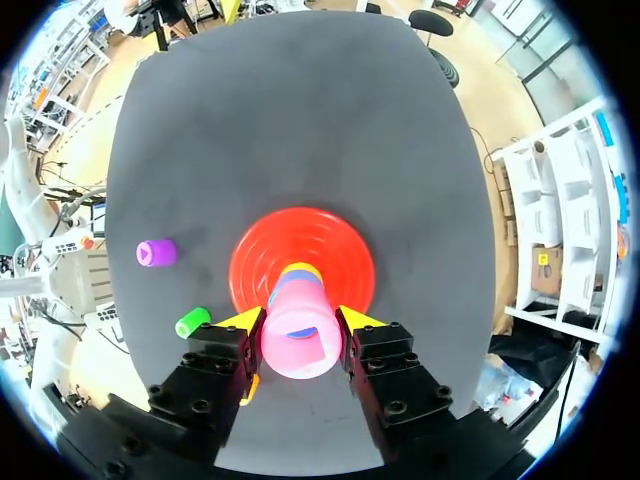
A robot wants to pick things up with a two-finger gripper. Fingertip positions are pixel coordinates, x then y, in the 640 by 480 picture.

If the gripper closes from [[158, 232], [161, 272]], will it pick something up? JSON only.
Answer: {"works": true}

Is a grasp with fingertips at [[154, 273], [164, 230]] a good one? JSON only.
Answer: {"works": true}

